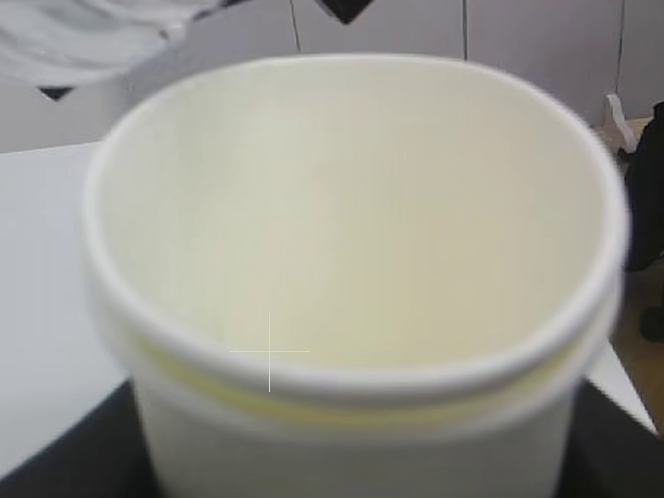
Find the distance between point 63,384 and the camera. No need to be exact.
around 34 cm
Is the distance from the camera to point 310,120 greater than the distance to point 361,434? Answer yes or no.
yes
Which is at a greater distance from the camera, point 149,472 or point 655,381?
point 655,381
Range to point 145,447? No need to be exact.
around 9 cm
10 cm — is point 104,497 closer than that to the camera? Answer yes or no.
yes
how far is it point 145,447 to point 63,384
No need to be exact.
around 28 cm
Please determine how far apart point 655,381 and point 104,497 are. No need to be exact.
around 135 cm
